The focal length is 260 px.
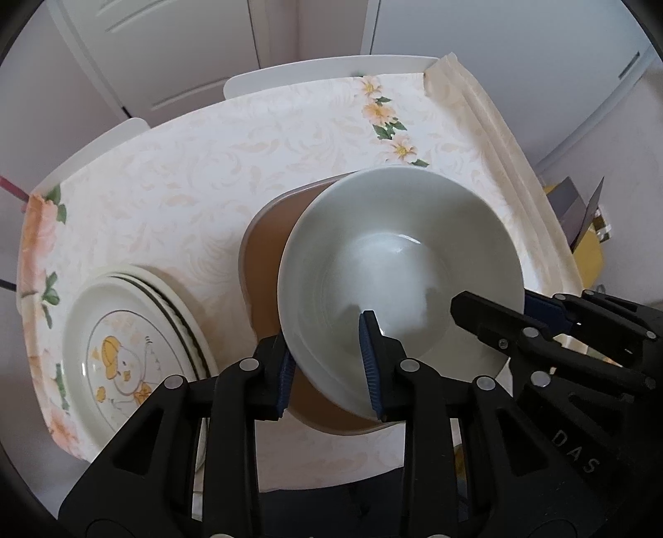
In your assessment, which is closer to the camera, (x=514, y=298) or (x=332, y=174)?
(x=514, y=298)

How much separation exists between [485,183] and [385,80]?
161mm

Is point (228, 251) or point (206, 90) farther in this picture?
point (206, 90)

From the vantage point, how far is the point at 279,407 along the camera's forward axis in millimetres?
68

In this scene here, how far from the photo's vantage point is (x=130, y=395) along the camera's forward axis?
0.138 m

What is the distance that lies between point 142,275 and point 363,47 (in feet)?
1.304

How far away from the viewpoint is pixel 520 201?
17.6 cm

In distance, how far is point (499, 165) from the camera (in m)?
0.187

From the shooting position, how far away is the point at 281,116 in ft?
0.733

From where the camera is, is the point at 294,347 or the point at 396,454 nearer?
the point at 294,347

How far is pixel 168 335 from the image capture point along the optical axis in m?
0.152

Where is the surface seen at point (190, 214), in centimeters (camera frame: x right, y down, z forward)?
(-12.0, -4.2, 19.3)

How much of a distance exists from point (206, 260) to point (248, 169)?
8.8cm

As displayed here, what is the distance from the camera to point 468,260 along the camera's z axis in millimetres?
131

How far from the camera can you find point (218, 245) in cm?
18.8

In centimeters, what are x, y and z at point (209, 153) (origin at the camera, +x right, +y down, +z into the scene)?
(-11.6, -10.7, 21.0)

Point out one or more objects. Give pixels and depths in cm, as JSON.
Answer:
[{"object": "bowl", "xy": [398, 264], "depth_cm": 14.1}]

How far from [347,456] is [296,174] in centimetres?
23.2
